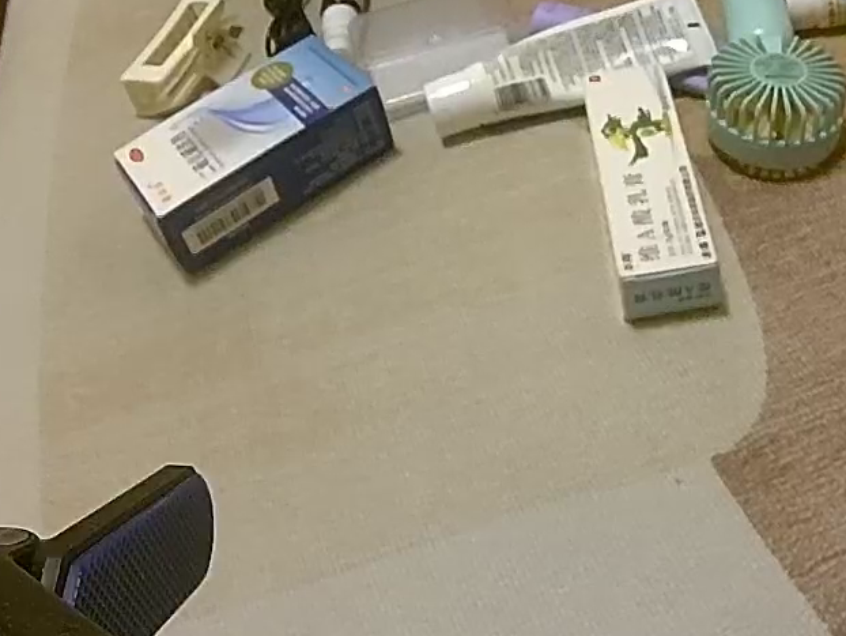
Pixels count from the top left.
[INFO] width across the white carton @ 648,179: 38 millimetres
[INFO] the blue box @ 299,123 longest dimension: 119 millimetres
[INFO] the blue box @ 299,123 depth value: 453 millimetres
